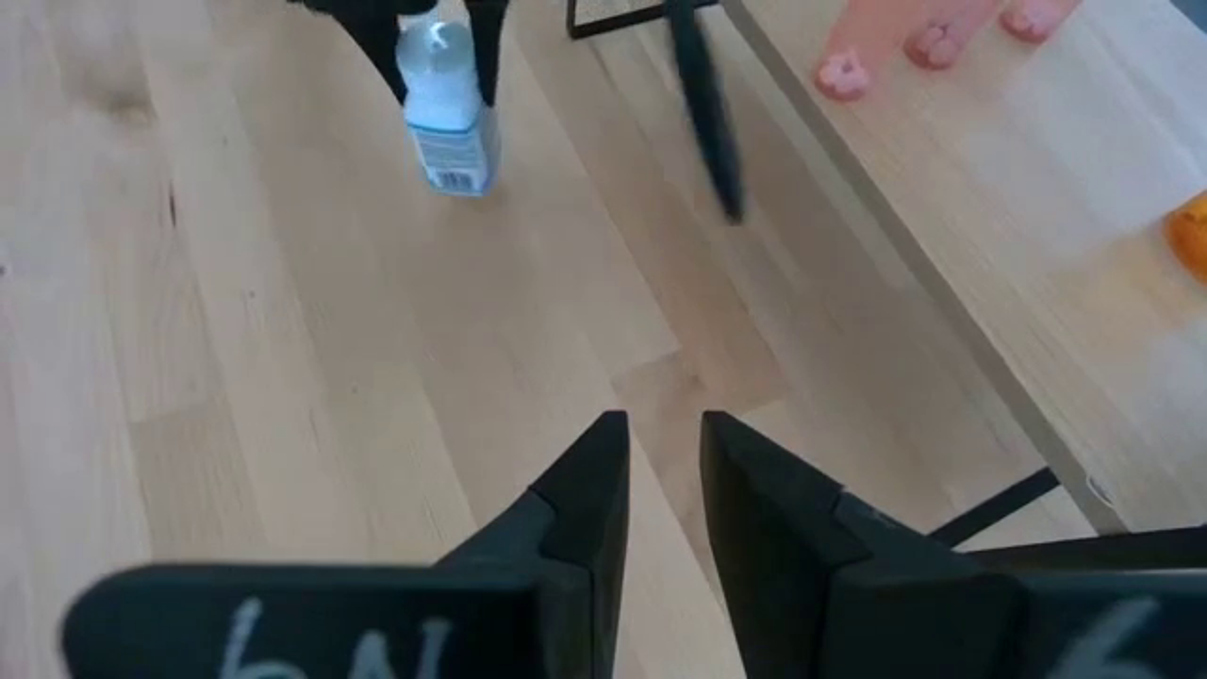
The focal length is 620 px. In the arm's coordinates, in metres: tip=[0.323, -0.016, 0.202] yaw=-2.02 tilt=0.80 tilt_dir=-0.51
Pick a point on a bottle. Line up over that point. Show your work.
Bottle: at (446, 112)
Spot straight below the gripper: (593, 559)
Gap right in the picture ≈ -0.081 m
Gap up in the picture ≈ 0.202 m
Picture right, in the arm's axes = (cos(yaw), sin(yaw)) = (cos(-2.02), sin(-2.02)) = (-0.434, -0.901)
Picture up, in the arm's axes = (-sin(yaw), cos(yaw)) = (0.901, -0.434)
Move = gap right × picture right + gap up × picture up = -0.081 × (-0.434, -0.901) + 0.202 × (0.901, -0.434) = (0.217, -0.015) m
Target = tip + move = (0.323, -0.016) + (0.217, -0.015) = (0.540, -0.031) m
Length of the move = √(0.217² + (-0.015)²) = 0.218 m
Lined up before moving (within 0.02 m)? 0.218 ≥ 0.02, so no
